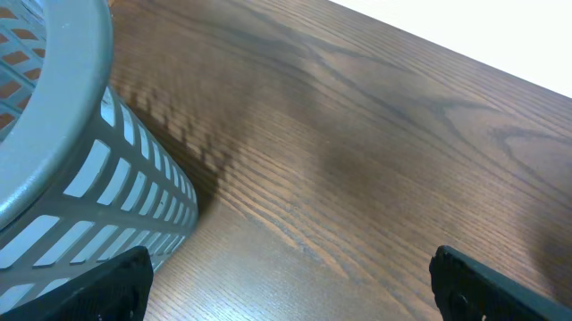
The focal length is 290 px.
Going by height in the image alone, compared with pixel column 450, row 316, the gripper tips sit higher.
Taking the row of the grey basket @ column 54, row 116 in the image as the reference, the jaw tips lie below it.
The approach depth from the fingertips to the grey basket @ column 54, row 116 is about 2.8 centimetres.
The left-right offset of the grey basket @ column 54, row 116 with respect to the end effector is 8.2 centimetres to the left.
